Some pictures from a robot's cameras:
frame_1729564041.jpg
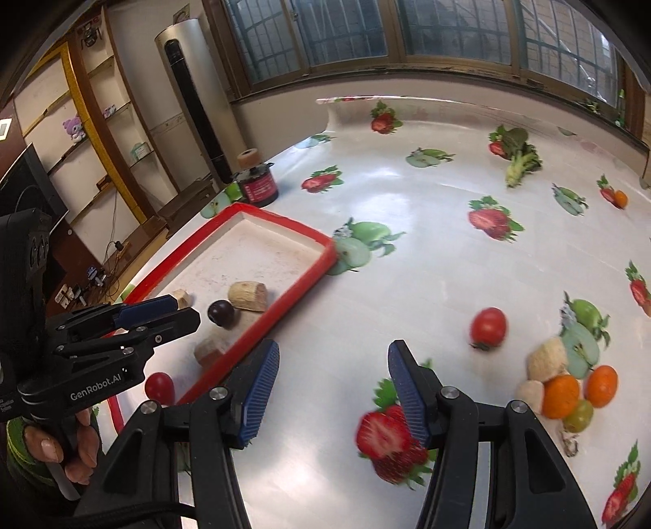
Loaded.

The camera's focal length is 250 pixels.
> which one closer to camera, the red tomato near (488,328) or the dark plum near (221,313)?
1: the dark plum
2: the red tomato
2: the red tomato
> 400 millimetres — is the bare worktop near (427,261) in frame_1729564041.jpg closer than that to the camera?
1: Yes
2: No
1: Yes
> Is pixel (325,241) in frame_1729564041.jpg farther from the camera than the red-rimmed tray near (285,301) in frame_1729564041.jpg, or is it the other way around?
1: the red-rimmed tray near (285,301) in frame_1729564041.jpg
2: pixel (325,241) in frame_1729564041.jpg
2: pixel (325,241) in frame_1729564041.jpg
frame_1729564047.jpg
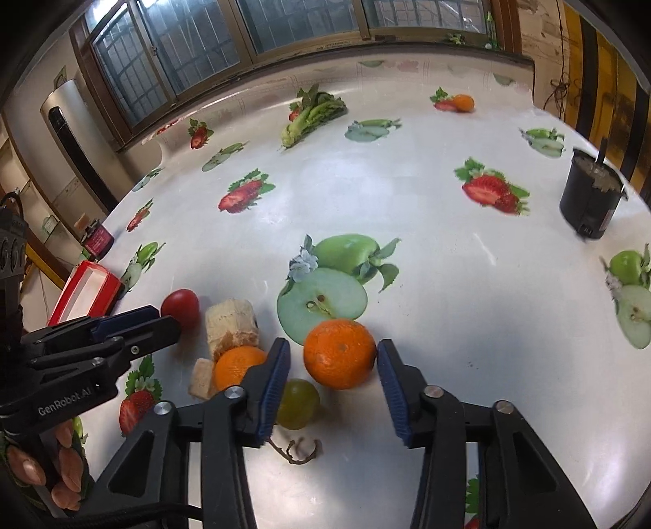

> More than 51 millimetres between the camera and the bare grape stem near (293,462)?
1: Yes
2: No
1: Yes
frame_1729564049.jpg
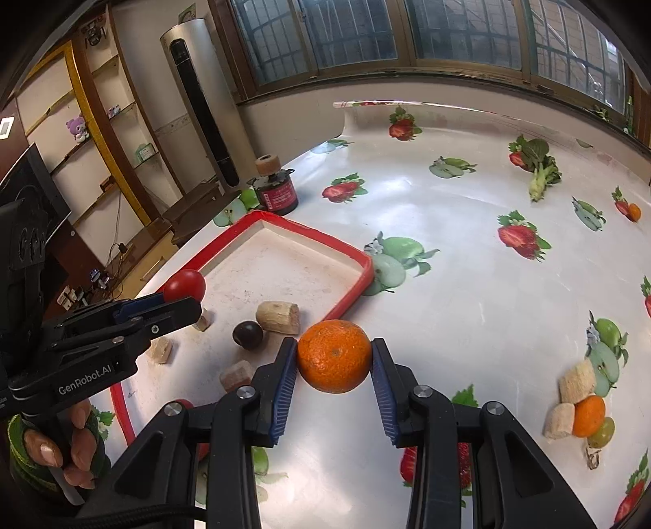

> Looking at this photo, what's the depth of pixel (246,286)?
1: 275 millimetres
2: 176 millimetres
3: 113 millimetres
1: 275 millimetres
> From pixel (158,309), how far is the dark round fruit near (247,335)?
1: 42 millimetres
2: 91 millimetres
2: 91 millimetres
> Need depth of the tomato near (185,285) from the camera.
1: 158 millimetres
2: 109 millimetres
1: 158 millimetres
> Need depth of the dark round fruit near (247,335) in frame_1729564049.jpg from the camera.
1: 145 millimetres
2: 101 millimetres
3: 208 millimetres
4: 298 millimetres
3: 208 millimetres
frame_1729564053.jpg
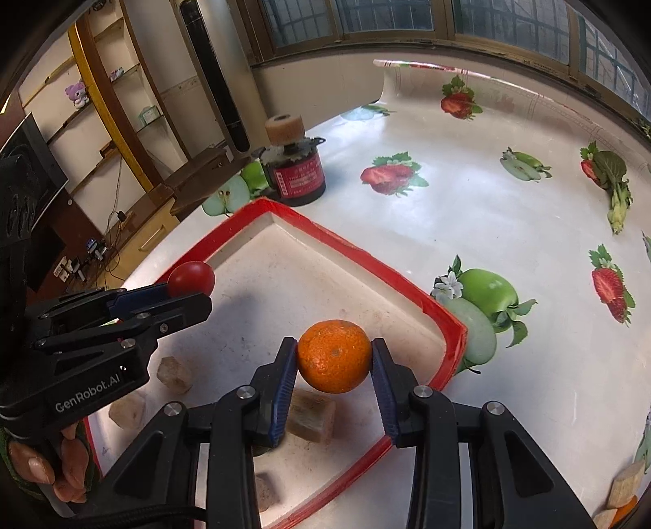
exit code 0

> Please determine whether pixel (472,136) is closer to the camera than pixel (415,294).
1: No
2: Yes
1: No
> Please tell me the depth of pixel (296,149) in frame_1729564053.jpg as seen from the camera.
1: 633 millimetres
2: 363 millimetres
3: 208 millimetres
3: 208 millimetres
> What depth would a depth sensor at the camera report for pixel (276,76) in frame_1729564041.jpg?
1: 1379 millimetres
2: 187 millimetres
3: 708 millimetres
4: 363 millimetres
1: 1379 millimetres
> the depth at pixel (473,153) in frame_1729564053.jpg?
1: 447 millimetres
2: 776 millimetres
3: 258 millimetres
3: 258 millimetres
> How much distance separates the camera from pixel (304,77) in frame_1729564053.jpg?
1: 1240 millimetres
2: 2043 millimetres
1: 1240 millimetres
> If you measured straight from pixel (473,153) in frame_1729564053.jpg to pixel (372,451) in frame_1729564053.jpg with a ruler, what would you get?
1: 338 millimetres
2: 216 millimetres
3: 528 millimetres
1: 338 millimetres
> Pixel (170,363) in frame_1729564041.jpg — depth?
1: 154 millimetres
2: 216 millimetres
2: 216 millimetres
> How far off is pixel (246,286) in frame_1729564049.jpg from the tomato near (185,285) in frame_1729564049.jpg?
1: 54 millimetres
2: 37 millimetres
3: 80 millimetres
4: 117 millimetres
4: 117 millimetres
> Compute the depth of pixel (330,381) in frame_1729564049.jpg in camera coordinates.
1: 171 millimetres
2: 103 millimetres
2: 103 millimetres
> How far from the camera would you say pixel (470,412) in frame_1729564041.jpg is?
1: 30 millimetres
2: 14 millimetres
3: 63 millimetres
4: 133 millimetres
3: 63 millimetres
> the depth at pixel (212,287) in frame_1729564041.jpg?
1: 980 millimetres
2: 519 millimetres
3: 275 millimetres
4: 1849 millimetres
3: 275 millimetres
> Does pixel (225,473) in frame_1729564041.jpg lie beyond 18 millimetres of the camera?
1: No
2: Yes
2: Yes
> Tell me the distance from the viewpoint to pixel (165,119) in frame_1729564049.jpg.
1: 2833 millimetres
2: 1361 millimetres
2: 1361 millimetres
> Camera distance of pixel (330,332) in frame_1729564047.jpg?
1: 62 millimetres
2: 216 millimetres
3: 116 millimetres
3: 116 millimetres
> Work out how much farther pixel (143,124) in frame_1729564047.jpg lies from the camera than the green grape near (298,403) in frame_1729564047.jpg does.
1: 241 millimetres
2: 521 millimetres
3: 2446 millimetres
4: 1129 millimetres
4: 1129 millimetres
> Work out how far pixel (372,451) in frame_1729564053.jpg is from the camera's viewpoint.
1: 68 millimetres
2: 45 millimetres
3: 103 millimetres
3: 103 millimetres
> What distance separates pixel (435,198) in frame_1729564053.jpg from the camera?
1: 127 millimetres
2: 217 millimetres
2: 217 millimetres
